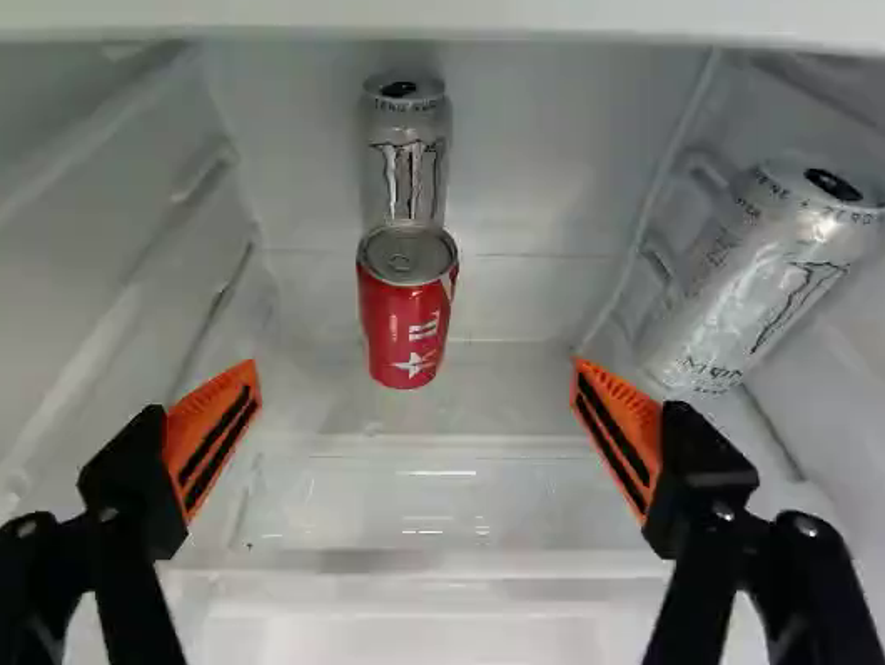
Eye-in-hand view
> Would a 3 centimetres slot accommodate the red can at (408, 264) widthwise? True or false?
false
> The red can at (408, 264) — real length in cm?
about 10.1 centimetres
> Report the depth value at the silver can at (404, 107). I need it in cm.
about 24.3 centimetres
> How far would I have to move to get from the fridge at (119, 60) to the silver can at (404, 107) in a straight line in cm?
about 15.4 centimetres
